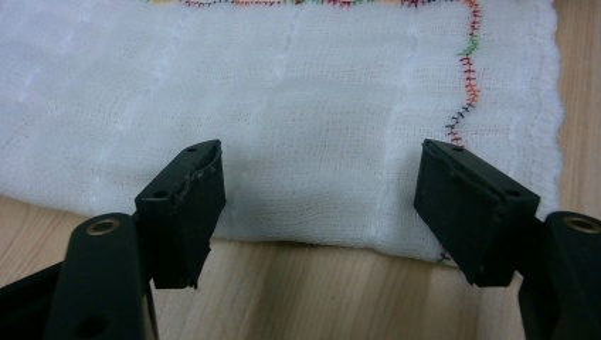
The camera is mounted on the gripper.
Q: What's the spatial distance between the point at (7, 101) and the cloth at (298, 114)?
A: Looks like 13.4 centimeters.
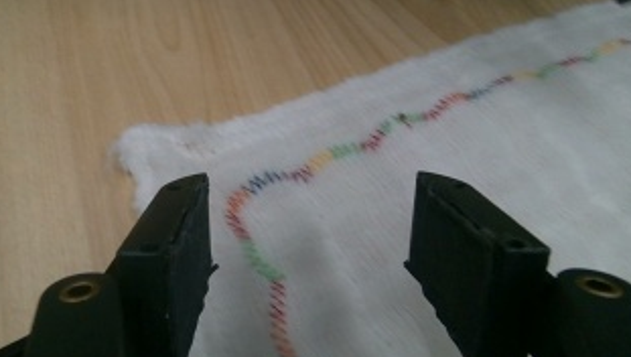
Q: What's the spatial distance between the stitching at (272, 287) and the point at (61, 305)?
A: Looks like 7.9 centimeters.
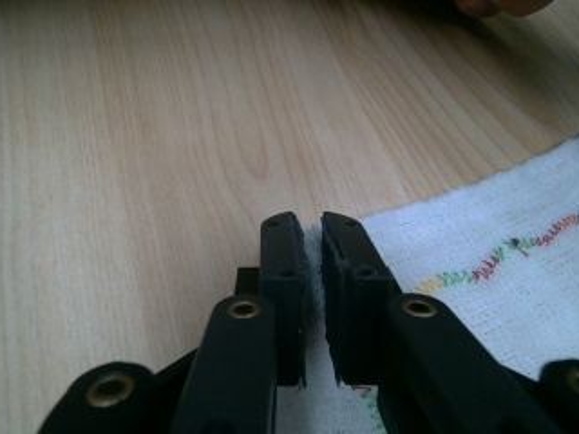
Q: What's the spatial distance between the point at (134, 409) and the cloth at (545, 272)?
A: Looks like 11.2 centimeters.
